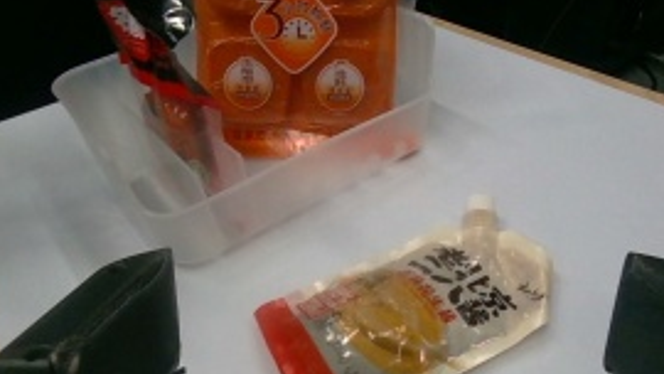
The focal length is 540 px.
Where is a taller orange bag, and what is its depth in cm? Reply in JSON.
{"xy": [298, 15], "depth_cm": 37.0}
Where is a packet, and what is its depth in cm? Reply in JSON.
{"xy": [384, 330], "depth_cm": 26.7}
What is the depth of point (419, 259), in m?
0.31
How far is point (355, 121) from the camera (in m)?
0.40
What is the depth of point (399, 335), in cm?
26.5
